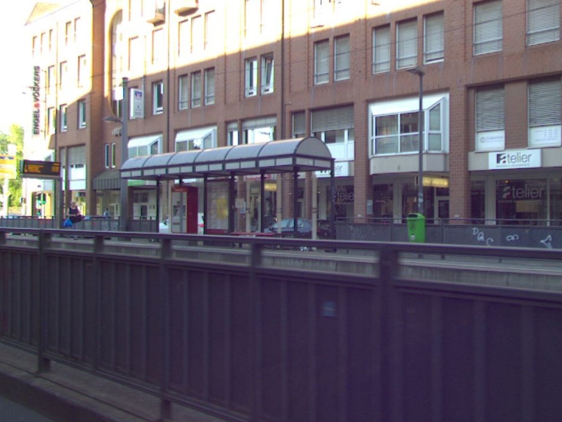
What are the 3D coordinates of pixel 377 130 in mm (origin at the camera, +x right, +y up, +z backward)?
(4383, 3526, -26171)

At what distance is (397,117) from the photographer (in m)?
24.5

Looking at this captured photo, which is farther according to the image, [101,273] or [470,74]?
[470,74]

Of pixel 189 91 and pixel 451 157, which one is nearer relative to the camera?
pixel 451 157

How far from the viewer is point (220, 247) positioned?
742 inches

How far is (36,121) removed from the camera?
48.0 meters

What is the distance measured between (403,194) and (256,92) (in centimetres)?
977

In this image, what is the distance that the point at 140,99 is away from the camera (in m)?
38.3

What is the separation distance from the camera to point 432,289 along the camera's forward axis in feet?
35.0

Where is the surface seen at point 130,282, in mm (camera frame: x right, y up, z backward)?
(-3036, -1413, -12089)

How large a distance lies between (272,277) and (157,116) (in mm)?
26778

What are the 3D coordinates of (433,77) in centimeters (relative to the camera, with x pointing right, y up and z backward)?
(637, 540, -2400)

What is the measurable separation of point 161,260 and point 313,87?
46.2 feet

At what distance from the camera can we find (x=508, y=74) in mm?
21745

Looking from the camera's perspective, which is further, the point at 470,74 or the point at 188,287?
the point at 470,74

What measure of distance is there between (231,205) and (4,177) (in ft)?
135

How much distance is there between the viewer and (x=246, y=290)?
10706mm

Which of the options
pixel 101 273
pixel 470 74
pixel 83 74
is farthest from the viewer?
pixel 83 74

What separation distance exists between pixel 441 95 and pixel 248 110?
450 inches

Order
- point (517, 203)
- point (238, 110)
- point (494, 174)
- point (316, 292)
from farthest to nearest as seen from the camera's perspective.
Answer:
point (238, 110) > point (517, 203) > point (494, 174) > point (316, 292)

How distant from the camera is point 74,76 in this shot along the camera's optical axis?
44991mm

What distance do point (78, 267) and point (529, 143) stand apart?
16311 mm

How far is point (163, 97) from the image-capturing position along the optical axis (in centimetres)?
4229
